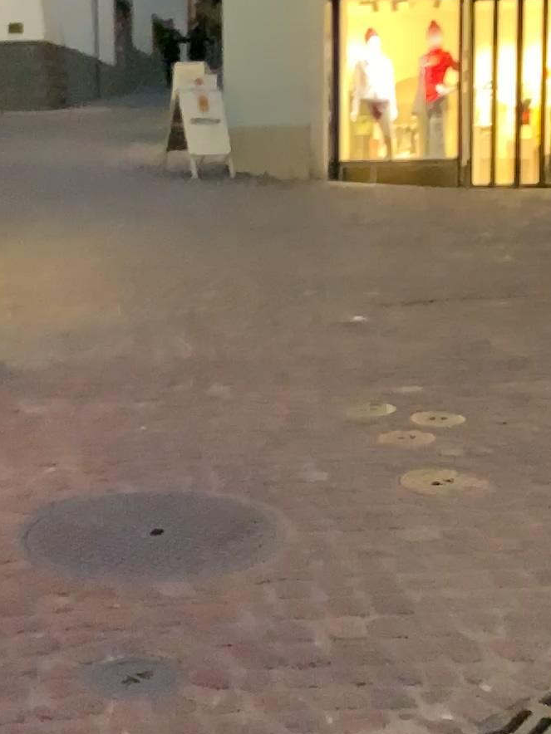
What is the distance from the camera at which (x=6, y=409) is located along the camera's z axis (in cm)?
477

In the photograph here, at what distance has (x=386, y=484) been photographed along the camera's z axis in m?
3.96

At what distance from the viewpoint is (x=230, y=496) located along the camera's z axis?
3848mm

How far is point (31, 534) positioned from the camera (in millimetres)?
3542

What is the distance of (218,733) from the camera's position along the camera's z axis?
248 centimetres

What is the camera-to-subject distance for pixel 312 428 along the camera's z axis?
453cm

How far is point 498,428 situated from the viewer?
4.52m
